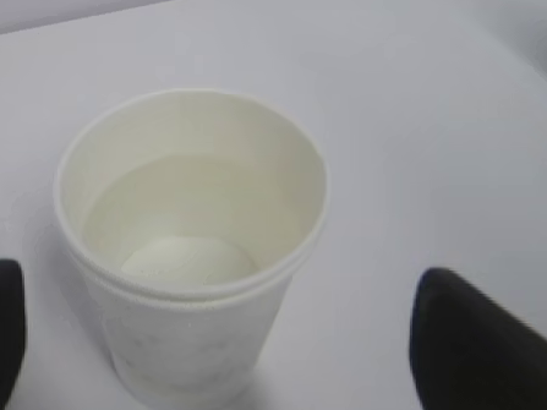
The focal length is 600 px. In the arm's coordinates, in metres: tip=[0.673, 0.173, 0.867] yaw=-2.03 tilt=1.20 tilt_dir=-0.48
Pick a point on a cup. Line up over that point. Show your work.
Cup: at (191, 263)
Going straight down, the gripper lands: below the image
Gap right in the image ≈ -0.006 m
Gap up in the image ≈ 0.071 m
Image right, in the arm's axes = (cos(yaw), sin(yaw)) = (cos(-2.03), sin(-2.03)) = (-0.443, -0.896)
Image up, in the arm's axes = (-sin(yaw), cos(yaw)) = (0.896, -0.443)
Move = gap right · image right + gap up · image up = -0.006 · (-0.443, -0.896) + 0.071 · (0.896, -0.443) = (0.066, -0.026) m
Target = tip + move = (0.673, 0.173) + (0.066, -0.026) = (0.739, 0.147) m
Length of the move = √(0.066² + (-0.026)²) = 0.071 m
Lined up to begin with (within 0.02 m)? 0.071 ≥ 0.02, so no
